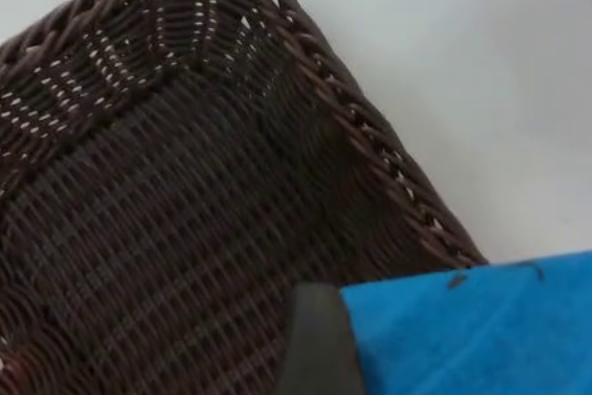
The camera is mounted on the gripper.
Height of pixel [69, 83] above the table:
3.6 centimetres.
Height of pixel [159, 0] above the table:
5.0 centimetres.
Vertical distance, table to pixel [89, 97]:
2.4 centimetres.
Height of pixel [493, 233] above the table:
0.0 centimetres.
